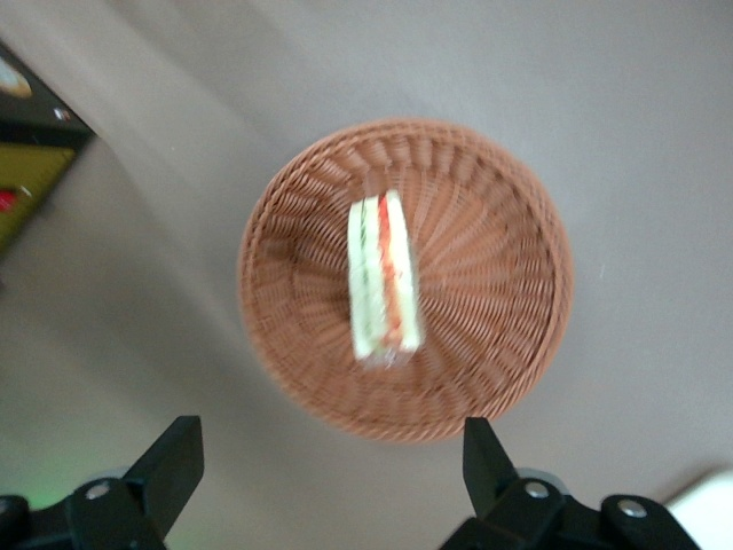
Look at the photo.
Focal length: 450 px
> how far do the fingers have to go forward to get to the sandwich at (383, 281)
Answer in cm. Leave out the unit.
18.9
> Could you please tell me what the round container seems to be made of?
Woven wicker
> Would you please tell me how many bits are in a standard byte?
Eight
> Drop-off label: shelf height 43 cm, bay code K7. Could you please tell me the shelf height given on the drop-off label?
43 cm
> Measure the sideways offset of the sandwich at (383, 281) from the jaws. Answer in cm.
right: 2.4
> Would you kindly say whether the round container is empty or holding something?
Holding something
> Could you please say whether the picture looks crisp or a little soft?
A little soft
